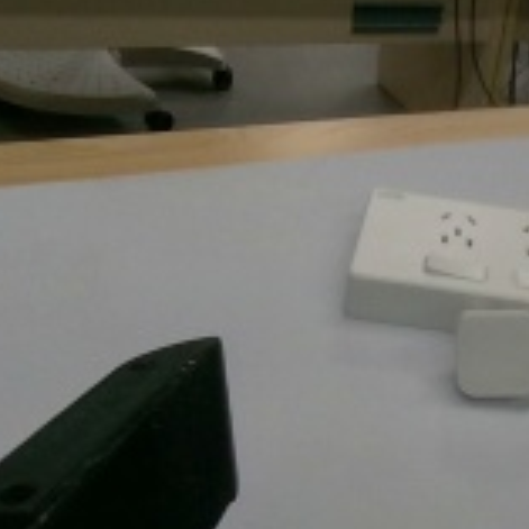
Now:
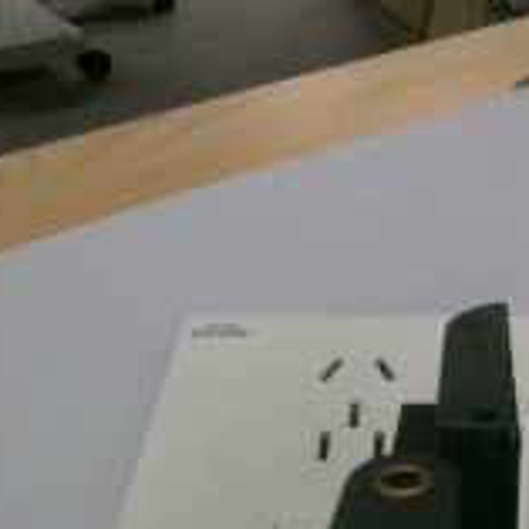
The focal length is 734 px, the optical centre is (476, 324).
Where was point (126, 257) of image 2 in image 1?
[320, 175]
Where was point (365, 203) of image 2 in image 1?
[449, 173]
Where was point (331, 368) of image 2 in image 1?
[446, 215]
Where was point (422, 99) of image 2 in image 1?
[476, 137]
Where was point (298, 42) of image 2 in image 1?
hidden
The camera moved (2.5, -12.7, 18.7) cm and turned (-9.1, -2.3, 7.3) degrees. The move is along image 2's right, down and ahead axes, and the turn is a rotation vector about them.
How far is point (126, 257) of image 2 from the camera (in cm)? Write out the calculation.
In image 1: (320, 175)
Lens distortion: small
Corrected for the turn = (320, 175) rotated by (9.1, 2.3, -7.3) degrees = (319, 71)
Disparity in x = 319 − 126 = 193 px
Pixels from centre = 319 − 476 = -157 px
Depth = (focal length × move right − pixels from centre × move ahead) ÷ disparity = (734 × 2.5 − (-157) × 18.7) ÷ 193 = (1835 − (-2935.9)) ÷ 193 = 4770.9 ÷ 193 = 24.7 cm
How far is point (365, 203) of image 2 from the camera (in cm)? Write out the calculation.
In image 1: (449, 173)
Lens distortion: small
Corrected for the turn = (449, 173) rotated by (9.1, 2.3, -7.3) degrees = (450, 50)
Disparity in y = 50 − 203 = -153 px
Pixels from centre = 50 − 324 = -274 px
Depth = (focal length × move down − pixels from centre × move ahead) ÷ disparity = (734 × (-12.7) − (-274) × 18.7) ÷ (-153) = (-9321.8 − (-5123.8)) ÷ (-153) = -4198 ÷ (-153) = 27.4 cm
